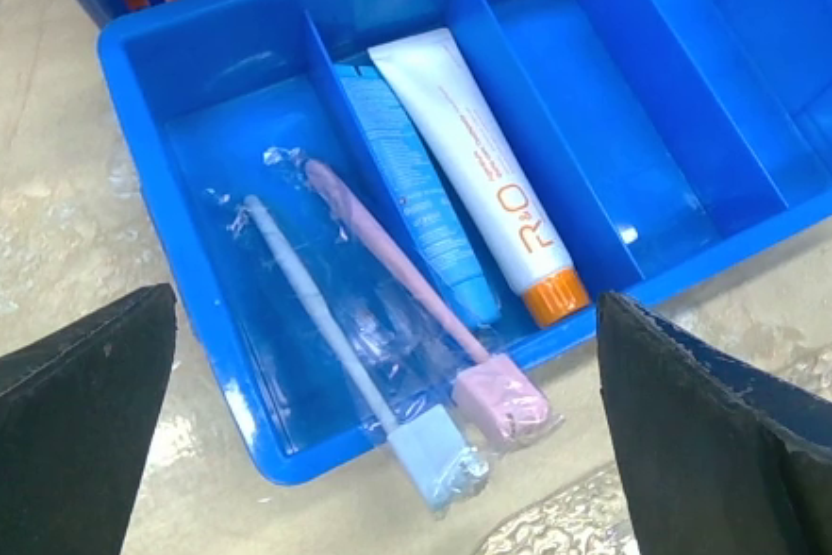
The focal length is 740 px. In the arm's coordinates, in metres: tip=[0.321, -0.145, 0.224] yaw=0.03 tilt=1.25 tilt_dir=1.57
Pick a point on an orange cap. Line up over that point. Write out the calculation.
Orange cap: pixel (555, 297)
Going straight down, the gripper lands at: (365, 391)
Offset right in the picture ≈ 0.087 m
Offset up in the picture ≈ 0.049 m
Picture right, in the arm's axes = (cos(yaw), sin(yaw)) = (cos(0.03), sin(0.03)) = (1.000, 0.030)
Picture up, in the arm's axes = (-sin(yaw), cos(yaw)) = (-0.030, 1.000)
Move = offset right × picture right + offset up × picture up = 0.087 × (1.000, 0.030) + 0.049 × (-0.030, 1.000) = (0.086, 0.052) m
Goal = tip + move = (0.321, -0.145) + (0.086, 0.052) = (0.407, -0.093) m
Distance to move = √(0.086² + 0.052²) = 0.100 m
Lined up before the move (within 0.02 m)? 0.100 ≥ 0.02, so no
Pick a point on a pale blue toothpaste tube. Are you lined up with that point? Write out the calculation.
Pale blue toothpaste tube: pixel (421, 199)
Going straight down, the gripper lands at: (365, 391)
Offset right in the picture ≈ 0.026 m
Offset up in the picture ≈ 0.096 m
Picture right, in the arm's axes = (cos(yaw), sin(yaw)) = (cos(0.03), sin(0.03)) = (1.000, 0.030)
Picture up, in the arm's axes = (-sin(yaw), cos(yaw)) = (-0.030, 1.000)
Move = offset right × picture right + offset up × picture up = 0.026 × (1.000, 0.030) + 0.096 × (-0.030, 1.000) = (0.023, 0.097) m
Goal = tip + move = (0.321, -0.145) + (0.023, 0.097) = (0.344, -0.048) m
Distance to move = √(0.023² + 0.097²) = 0.100 m
Lined up (within 0.02 m)? 0.100 ≥ 0.02, so no
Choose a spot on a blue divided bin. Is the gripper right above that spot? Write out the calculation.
Blue divided bin: pixel (751, 236)
Going straight down, the gripper lands at: (365, 391)
Offset right in the picture ≈ 0.157 m
Offset up in the picture ≈ 0.063 m
Picture right, in the arm's axes = (cos(yaw), sin(yaw)) = (cos(0.03), sin(0.03)) = (1.000, 0.030)
Picture up, in the arm's axes = (-sin(yaw), cos(yaw)) = (-0.030, 1.000)
Move = offset right × picture right + offset up × picture up = 0.157 × (1.000, 0.030) + 0.063 × (-0.030, 1.000) = (0.155, 0.068) m
Goal = tip + move = (0.321, -0.145) + (0.155, 0.068) = (0.476, -0.077) m
Distance to move = √(0.155² + 0.068²) = 0.169 m
Lined up (within 0.02 m)? 0.169 ≥ 0.02, so no
